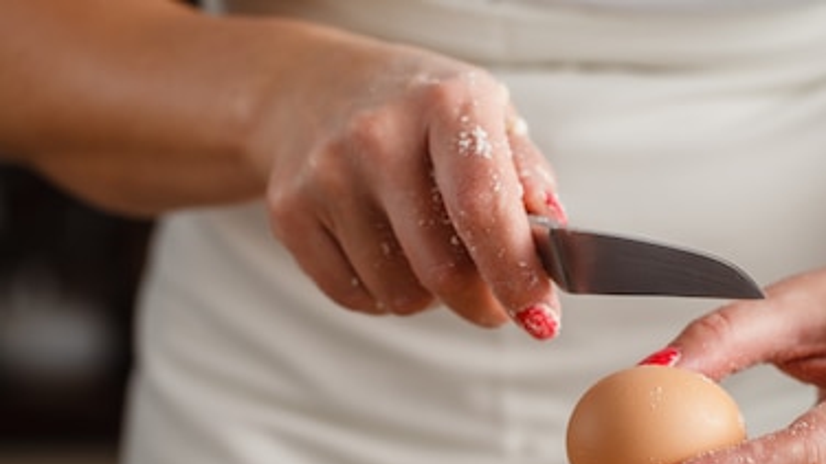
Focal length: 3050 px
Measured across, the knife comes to 17 millimeters.
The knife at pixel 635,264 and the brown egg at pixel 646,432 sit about 56 millimeters from each other.
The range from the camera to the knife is 950 millimeters.
